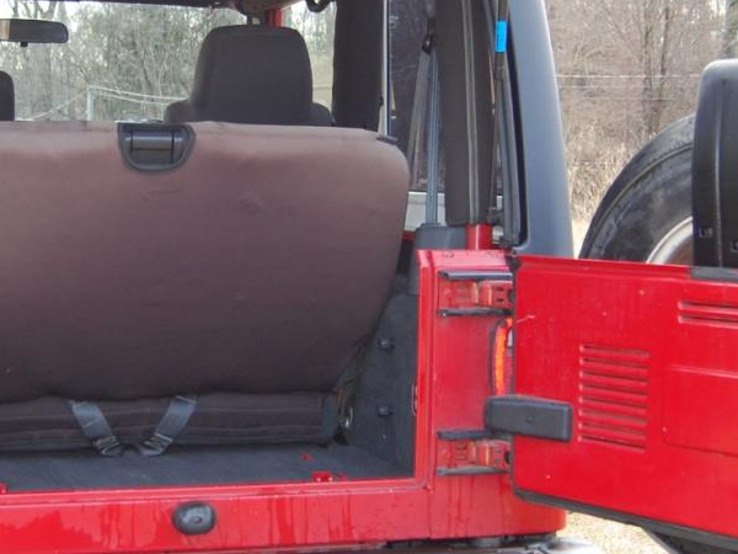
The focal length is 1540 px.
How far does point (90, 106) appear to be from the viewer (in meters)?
4.71

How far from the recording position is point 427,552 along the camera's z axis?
334cm

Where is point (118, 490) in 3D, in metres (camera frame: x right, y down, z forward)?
(-0.51, 0.44, 3.13)

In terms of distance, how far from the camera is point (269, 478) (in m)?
3.51

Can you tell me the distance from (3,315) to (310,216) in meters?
0.73

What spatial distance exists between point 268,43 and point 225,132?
37.9 inches

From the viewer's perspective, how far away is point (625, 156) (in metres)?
21.7

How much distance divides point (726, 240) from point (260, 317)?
1.15 m

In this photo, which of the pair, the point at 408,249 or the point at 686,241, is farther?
the point at 408,249

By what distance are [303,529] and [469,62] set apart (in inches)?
45.5

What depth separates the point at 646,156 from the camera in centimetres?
332

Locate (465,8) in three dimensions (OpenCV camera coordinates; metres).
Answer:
(0.22, -0.62, 3.59)

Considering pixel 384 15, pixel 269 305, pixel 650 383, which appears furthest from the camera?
pixel 384 15

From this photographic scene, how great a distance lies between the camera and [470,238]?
3.54 m

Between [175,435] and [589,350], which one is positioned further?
[175,435]

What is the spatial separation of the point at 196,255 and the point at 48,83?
4.94 ft

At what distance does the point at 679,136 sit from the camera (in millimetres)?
3216

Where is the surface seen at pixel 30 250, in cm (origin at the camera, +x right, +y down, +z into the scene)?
(-73, -6, 329)

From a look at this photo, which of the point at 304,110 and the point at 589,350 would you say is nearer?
the point at 589,350

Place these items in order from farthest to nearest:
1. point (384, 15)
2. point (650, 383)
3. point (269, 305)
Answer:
point (384, 15)
point (269, 305)
point (650, 383)

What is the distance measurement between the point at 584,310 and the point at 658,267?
23cm

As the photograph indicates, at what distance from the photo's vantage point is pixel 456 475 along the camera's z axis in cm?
334

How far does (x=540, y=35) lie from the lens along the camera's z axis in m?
3.53
